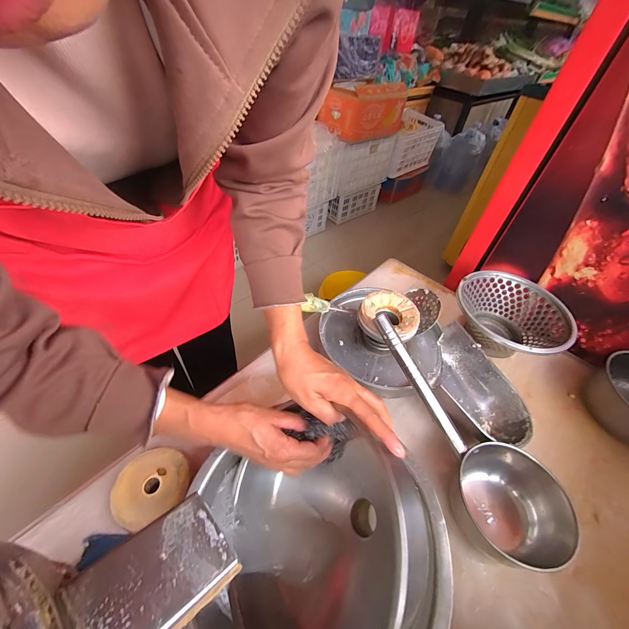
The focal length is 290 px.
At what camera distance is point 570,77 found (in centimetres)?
52.2

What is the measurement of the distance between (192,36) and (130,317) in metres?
0.454

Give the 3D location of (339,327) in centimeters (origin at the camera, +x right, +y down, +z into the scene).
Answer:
(5.1, 2.7, 60.6)

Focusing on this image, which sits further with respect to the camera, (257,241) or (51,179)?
(257,241)

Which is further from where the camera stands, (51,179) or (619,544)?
(619,544)

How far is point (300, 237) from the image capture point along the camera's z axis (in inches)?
13.98

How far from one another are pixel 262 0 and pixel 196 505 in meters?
0.272

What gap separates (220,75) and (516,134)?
1.489 m

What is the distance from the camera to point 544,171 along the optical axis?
1.989 ft

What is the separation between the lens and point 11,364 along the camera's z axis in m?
0.245

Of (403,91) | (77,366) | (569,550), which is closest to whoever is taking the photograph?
(77,366)

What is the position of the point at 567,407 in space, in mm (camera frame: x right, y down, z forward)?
(503, 184, 584)

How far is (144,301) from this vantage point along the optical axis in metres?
0.503

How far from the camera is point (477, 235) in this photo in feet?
2.437

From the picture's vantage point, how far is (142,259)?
1.582 feet

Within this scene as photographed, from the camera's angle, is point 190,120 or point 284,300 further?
point 284,300

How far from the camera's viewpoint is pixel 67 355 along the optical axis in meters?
0.279

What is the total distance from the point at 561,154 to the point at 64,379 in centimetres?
85.8

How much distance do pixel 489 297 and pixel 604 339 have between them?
0.235m

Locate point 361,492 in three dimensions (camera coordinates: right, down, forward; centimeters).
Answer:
(6.2, 23.3, 38.5)

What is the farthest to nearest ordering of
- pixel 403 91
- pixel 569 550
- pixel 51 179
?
1. pixel 403 91
2. pixel 569 550
3. pixel 51 179

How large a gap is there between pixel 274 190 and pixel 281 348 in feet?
0.601

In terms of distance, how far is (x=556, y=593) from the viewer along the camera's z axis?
1.287 ft
